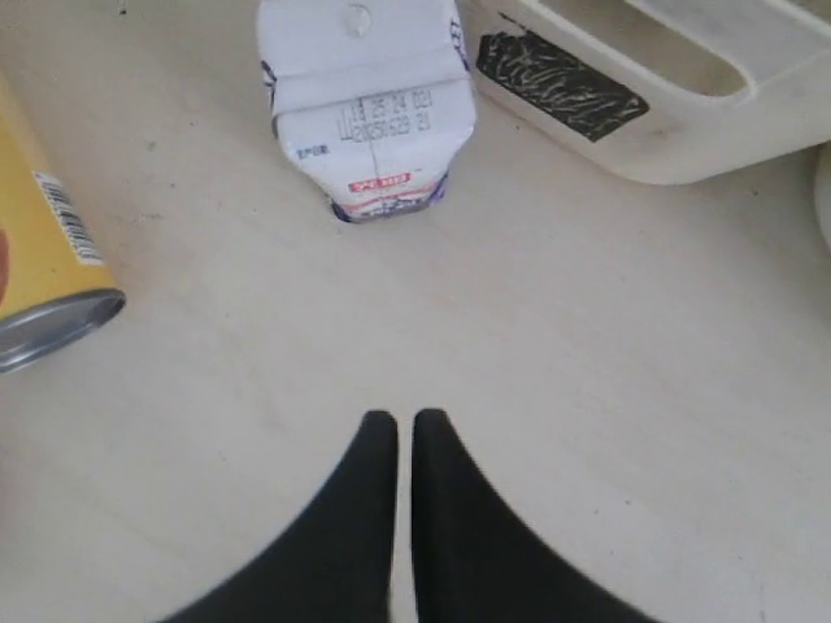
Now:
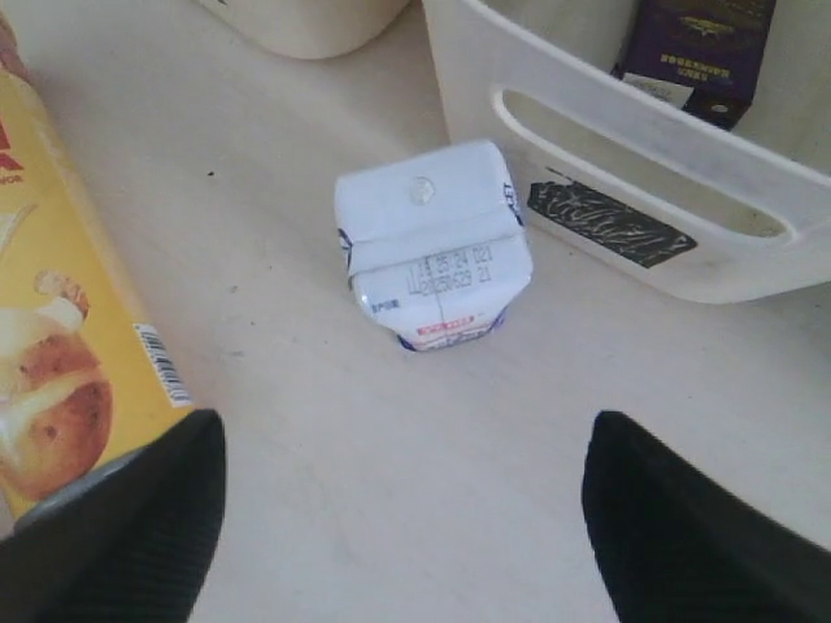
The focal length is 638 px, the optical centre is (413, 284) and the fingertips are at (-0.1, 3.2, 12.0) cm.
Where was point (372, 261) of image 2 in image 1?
[298, 100]
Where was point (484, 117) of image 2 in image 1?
out of view
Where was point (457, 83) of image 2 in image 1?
out of view
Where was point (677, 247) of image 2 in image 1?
[627, 113]
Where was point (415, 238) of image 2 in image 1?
[349, 76]
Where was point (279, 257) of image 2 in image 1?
[203, 113]
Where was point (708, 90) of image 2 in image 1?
out of view
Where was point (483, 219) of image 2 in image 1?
[425, 59]
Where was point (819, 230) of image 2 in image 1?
[780, 82]
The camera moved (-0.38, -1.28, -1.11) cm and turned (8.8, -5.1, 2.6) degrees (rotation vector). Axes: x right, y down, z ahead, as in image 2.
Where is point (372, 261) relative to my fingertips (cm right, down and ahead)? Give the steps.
Match in image 1: (298, 100)
Lens distortion: small
Without the rotation = (298, 100) rotated by (-8.8, 5.1, -2.6) degrees = (353, 208)
Shift in y = 208 − 261 = -53 px
Pixels from centre = 208 − 284 = -76 px
Depth = (focal length × move down − pixels from centre × move ahead) ÷ shift = (638 × (-1.28) − (-76) × (-1.11)) ÷ (-53) = (-816.64 − 84.36) ÷ (-53) = -901 ÷ (-53) = 17.0 cm
Right of the camera = (x − centre x) × depth ÷ focal length = (372 − 413) × 17.0 ÷ 638 = -1.1 cm
Down from the camera = (y − centre y) × depth ÷ focal length = (261 − 284) × 17.0 ÷ 638 = -0.6 cm
From the fingertips = (right, down, depth) − fingertips = (-1.1, -0.6, 17.0) − (-0.1, 3.2, 12.0) = (-1.0, -3.8, 5.0) cm
If I closed now, would that point be between the fingertips? no
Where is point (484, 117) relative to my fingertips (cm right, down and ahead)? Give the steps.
Match in image 1: out of view, so can't triangulate
Depth ≈ 18.8 cm
Right of the camera = (x − centre x) × depth ÷ focal length = (484 − 413) × 18.8 ÷ 638 = 2.1 cm
Down from the camera = (y − centre y) × depth ÷ focal length = (117 − 284) × 18.8 ÷ 638 = -4.9 cm
From the fingertips = (right, down, depth) − fingertips = (2.1, -4.9, 18.8) − (-0.1, 3.2, 12.0) = (2.2, -8.1, 6.8) cm
If I closed now, would that point be between the fingertips? no
